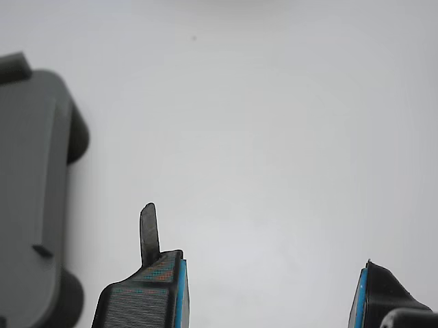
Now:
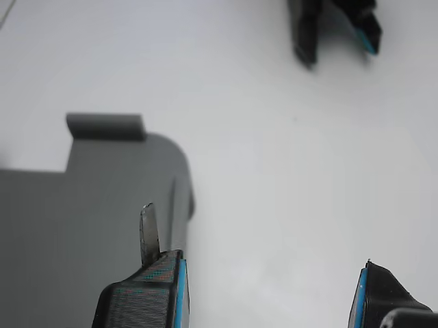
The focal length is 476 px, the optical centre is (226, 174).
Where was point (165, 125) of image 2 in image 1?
[64, 67]
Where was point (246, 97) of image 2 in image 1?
[141, 27]
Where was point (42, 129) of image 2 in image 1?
out of view
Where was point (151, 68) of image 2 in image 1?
[54, 20]
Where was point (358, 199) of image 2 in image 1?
[265, 106]
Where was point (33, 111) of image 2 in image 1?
out of view
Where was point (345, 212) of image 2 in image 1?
[250, 122]
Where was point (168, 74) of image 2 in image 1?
[69, 22]
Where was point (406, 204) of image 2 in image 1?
[322, 106]
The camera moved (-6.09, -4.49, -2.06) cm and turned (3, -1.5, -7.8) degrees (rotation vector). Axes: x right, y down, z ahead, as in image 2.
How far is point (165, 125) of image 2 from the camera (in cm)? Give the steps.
Same point in image 1: (64, 67)
Lens distortion: too large to triangulate
Depth ~ 38.5 cm
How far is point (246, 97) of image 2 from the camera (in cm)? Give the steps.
Same point in image 1: (141, 27)
Lens distortion: too large to triangulate
Depth ~ 39.8 cm
